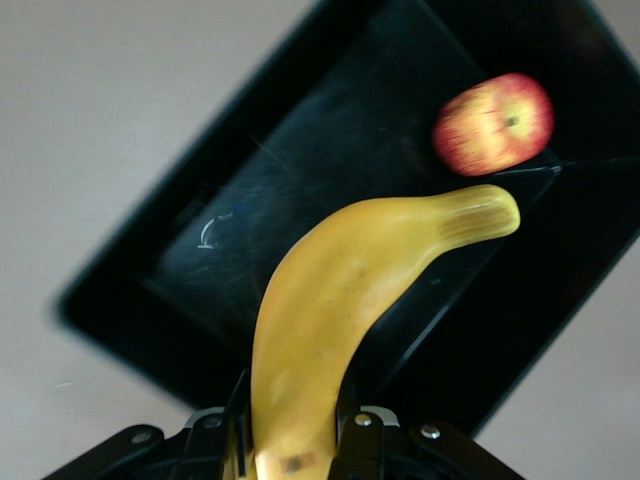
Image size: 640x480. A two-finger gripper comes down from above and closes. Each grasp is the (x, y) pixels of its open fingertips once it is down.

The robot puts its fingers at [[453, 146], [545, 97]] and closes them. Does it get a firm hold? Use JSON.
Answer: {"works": false, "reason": "blocked"}

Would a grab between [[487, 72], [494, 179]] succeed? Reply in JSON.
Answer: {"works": true}

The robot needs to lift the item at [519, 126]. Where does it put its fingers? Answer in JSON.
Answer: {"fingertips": [[478, 68], [498, 184]]}

